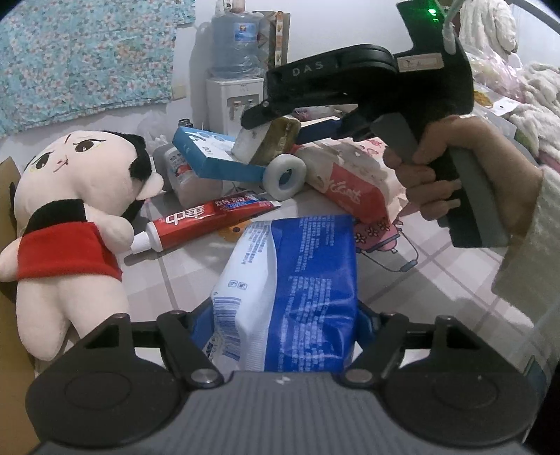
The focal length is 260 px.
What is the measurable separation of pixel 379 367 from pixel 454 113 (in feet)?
0.597

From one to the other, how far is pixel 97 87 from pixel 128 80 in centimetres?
19.3

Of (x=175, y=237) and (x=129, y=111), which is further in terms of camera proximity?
(x=129, y=111)

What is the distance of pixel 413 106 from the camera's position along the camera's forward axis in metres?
0.157

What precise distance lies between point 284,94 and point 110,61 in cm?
145.5

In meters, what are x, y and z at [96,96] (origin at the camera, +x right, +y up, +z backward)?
(-1.028, 0.776, -1.002)

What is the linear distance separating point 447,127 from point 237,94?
4.520 feet

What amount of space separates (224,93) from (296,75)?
50.57 inches

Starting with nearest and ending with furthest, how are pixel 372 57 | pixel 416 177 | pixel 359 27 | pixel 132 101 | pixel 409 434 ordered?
pixel 409 434
pixel 372 57
pixel 416 177
pixel 132 101
pixel 359 27

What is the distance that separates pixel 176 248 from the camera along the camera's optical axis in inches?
9.02

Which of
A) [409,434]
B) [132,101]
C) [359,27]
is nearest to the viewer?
[409,434]

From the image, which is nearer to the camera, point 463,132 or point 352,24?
point 463,132

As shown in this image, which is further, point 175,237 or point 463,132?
point 175,237

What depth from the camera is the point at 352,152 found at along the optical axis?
0.914 feet

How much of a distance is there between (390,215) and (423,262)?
0.204ft

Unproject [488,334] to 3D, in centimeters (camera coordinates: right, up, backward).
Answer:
(18.6, -8.9, -16.5)

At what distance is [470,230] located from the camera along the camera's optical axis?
0.159m

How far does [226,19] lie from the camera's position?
104.5cm

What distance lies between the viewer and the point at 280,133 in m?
0.244

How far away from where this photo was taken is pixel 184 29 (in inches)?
40.97

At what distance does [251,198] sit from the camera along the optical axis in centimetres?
26.6

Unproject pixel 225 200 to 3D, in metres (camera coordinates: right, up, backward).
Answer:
(-0.057, 0.037, -0.255)

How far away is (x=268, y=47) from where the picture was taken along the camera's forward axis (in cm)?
123.6
